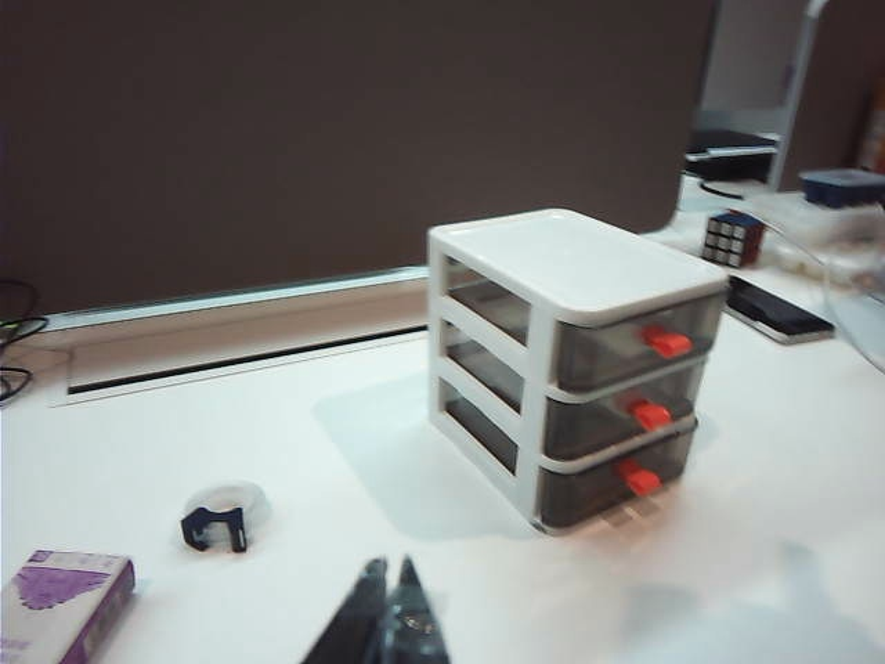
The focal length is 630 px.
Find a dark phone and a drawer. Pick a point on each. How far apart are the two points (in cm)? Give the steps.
Dark phone: at (781, 309), depth ≈ 70.4 cm
Drawer: at (574, 277), depth ≈ 36.9 cm
Offset in the image plane ≈ 29.5 cm
Depth offset = 70.4 - 36.9 = 33.5 cm
Straight-line distance = √(offset in the image plane² + depth offset²) = √(29.5² + 33.5²) = 44.6 cm
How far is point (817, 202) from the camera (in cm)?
83.1
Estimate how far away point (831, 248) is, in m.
0.805
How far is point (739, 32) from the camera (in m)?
1.106
